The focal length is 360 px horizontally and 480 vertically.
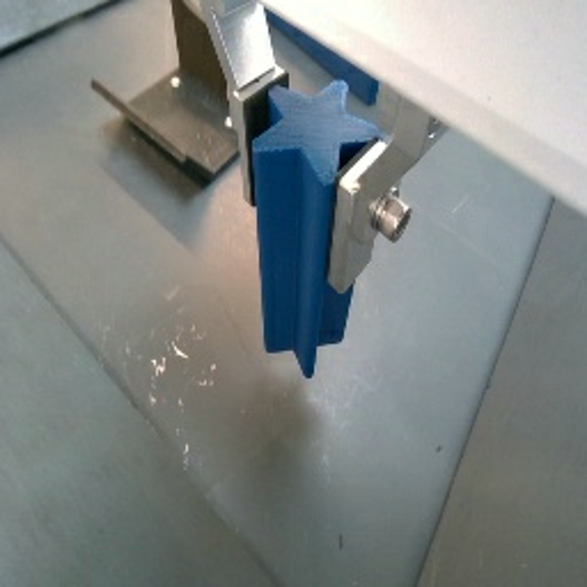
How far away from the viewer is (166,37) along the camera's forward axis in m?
0.423

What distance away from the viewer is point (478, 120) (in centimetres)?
6.6

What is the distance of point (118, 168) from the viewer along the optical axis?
321 millimetres

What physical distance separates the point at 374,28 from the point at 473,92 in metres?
0.024

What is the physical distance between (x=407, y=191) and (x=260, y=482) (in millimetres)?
232

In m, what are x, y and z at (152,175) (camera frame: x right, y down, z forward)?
(-0.120, -0.079, 0.319)

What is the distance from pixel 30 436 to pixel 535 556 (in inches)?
9.26

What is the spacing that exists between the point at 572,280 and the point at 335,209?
0.763 feet

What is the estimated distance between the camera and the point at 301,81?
39.9 cm

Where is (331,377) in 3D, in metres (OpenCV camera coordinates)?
(0.030, 0.043, 0.243)

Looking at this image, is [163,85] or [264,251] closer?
[264,251]

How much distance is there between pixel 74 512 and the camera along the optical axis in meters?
0.151

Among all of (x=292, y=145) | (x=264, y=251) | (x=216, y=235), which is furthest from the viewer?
(x=216, y=235)

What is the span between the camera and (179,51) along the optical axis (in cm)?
37.2

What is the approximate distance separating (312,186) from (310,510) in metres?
0.151

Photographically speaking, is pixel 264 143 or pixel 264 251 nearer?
pixel 264 143

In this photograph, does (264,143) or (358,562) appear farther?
(358,562)

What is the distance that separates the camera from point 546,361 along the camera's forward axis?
8.73 inches

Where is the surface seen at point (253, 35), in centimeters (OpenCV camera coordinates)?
(-1.2, -7.0, 12.9)

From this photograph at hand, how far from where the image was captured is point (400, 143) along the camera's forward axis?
0.097 meters

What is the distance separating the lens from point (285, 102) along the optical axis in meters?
0.133

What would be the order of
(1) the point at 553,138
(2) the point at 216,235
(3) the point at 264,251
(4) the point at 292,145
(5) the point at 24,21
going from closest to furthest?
(1) the point at 553,138 → (4) the point at 292,145 → (3) the point at 264,251 → (2) the point at 216,235 → (5) the point at 24,21
